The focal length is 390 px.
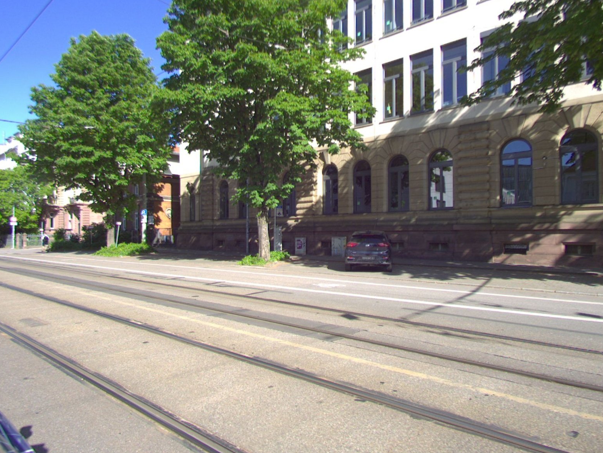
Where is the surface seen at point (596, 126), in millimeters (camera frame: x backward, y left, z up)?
(-14907, -11373, 3746)

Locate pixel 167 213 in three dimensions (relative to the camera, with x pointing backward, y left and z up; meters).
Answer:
(-40.04, 13.84, 1.32)

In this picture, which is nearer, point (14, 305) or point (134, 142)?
point (14, 305)

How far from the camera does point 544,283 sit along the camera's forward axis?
11021 millimetres

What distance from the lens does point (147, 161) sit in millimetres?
27144

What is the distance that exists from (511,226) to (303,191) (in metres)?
11.9

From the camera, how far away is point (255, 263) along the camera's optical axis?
1798 cm

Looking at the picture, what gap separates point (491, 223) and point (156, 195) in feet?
105

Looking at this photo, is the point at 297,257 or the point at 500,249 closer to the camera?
the point at 500,249

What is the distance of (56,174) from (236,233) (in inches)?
549

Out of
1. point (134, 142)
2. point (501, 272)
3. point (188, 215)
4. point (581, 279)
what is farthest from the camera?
point (188, 215)

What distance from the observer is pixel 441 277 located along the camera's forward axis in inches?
500

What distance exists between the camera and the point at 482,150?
57.1ft

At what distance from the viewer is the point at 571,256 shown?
15180 millimetres

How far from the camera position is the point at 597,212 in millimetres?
14840

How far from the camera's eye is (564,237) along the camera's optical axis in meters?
15.4

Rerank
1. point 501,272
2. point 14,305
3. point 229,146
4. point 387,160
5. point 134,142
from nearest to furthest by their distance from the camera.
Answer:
1. point 14,305
2. point 501,272
3. point 387,160
4. point 229,146
5. point 134,142

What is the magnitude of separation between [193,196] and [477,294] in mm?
28455

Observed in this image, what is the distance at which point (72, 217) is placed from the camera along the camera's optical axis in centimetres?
4769

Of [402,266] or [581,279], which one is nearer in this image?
[581,279]

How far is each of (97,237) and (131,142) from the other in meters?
11.3

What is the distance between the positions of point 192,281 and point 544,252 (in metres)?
13.8

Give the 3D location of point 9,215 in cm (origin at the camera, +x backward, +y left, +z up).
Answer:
(-4392, 3311, 125)
